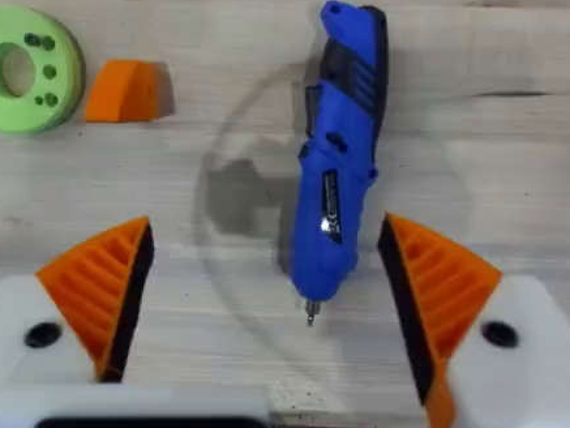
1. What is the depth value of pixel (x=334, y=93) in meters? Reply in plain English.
The camera depth at pixel (x=334, y=93) is 0.314 m.
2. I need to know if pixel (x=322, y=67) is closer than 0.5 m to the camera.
yes
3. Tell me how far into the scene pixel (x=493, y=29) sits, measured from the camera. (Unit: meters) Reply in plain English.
Relative to the camera, pixel (x=493, y=29) sits at a depth of 0.341 m.
